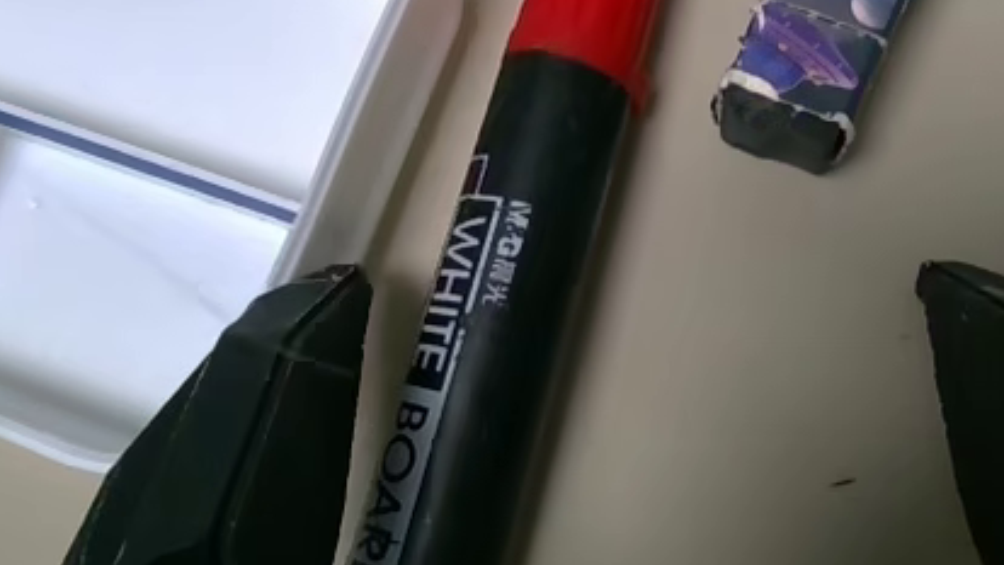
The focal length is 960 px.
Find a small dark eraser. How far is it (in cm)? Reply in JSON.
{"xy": [794, 88], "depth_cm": 11.6}
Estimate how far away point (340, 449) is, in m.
0.11
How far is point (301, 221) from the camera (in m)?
0.12
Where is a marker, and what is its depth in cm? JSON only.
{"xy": [423, 561], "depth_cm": 10.8}
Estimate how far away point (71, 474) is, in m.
0.13
